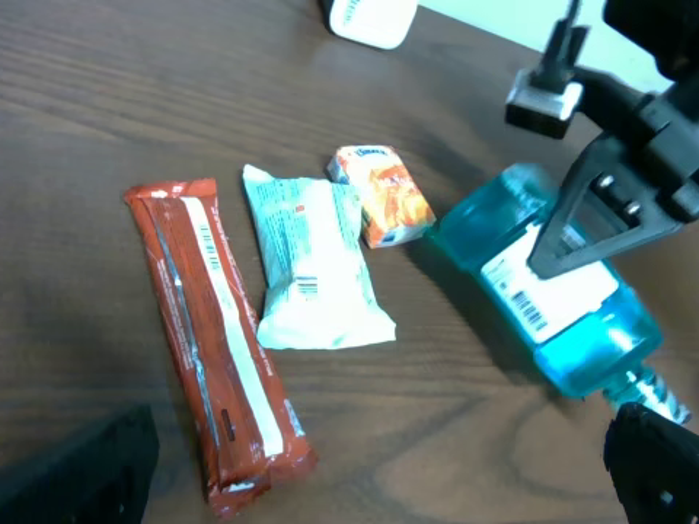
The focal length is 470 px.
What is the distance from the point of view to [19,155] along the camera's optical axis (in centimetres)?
26.3

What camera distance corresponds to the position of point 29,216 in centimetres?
24.7

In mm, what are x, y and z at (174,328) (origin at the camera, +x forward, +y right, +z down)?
(234, -84, 32)

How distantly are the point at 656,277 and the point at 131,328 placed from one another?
501mm

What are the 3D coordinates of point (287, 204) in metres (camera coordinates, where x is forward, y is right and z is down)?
(0.277, -0.035, -0.033)

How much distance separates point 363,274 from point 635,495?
199 mm

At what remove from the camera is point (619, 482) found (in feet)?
0.288

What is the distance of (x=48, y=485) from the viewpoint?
0.227 feet

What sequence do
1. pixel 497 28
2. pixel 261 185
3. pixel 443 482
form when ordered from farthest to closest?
pixel 497 28 → pixel 261 185 → pixel 443 482

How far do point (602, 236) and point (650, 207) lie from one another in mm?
28

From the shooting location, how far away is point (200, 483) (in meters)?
0.212

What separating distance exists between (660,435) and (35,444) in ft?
0.720

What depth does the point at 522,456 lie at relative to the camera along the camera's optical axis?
0.949 ft

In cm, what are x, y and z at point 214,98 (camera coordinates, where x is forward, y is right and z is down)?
(35.2, -9.8, -12.0)

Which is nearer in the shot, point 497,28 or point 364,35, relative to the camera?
point 364,35

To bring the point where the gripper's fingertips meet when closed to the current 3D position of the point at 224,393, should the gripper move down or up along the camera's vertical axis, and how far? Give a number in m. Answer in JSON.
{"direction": "down", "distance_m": 0.027}

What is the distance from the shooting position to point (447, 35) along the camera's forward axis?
60.6 centimetres

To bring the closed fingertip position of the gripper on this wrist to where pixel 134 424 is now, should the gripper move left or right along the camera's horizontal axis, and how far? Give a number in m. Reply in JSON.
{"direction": "left", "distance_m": 0.045}

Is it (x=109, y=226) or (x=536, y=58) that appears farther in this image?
(x=536, y=58)

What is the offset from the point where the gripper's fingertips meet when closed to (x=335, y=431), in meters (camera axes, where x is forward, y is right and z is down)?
(0.155, -0.012, 0.056)

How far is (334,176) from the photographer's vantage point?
0.340 metres

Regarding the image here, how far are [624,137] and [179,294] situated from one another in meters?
0.244

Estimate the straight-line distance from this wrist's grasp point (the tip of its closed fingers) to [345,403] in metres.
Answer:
0.172

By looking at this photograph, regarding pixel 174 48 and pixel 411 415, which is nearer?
pixel 411 415

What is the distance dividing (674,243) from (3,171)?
0.651 metres

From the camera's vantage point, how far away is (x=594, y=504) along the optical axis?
0.292 metres

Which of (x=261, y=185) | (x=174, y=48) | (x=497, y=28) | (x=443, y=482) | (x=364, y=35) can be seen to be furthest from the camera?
(x=497, y=28)
